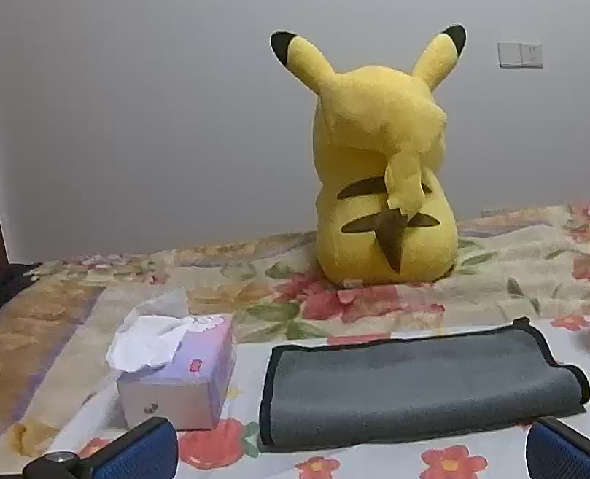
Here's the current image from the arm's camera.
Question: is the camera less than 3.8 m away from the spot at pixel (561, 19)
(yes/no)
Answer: yes

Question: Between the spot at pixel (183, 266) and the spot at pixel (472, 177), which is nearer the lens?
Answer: Pretty sure it's the spot at pixel (183, 266).

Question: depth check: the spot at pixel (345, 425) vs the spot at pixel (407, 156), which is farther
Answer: It would be the spot at pixel (407, 156).

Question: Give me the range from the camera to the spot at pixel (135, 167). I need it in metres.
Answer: Somewhere near 1.84 m.

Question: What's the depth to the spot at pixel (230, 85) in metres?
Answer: Roughly 1.77 m.

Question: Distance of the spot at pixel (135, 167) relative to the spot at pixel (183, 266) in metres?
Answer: Looks like 0.92 m.

